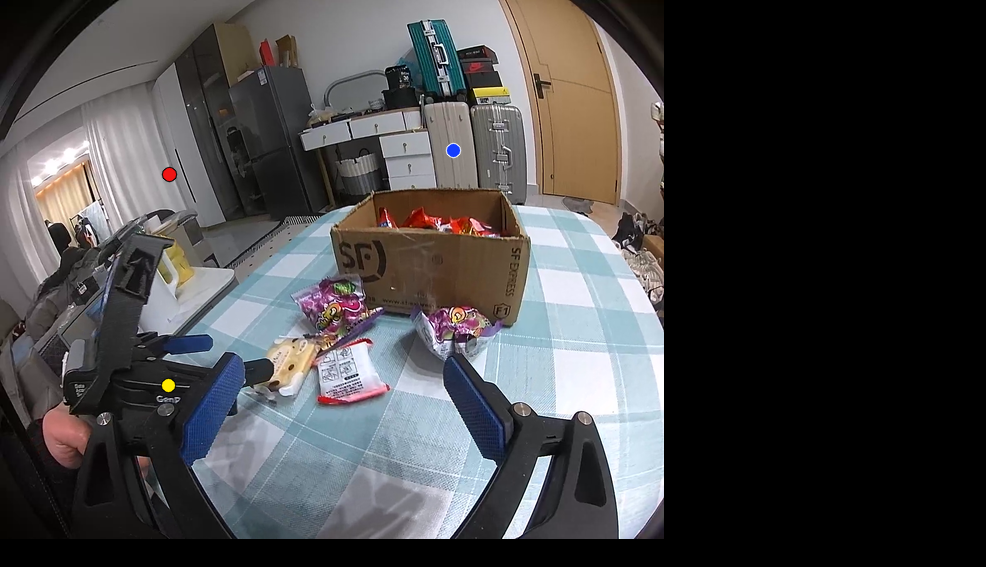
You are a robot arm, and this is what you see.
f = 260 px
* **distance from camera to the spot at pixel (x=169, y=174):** 258 centimetres.
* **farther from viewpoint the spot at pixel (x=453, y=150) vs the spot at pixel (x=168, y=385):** The spot at pixel (x=453, y=150).
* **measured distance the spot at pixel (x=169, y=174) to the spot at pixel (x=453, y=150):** 334 centimetres.
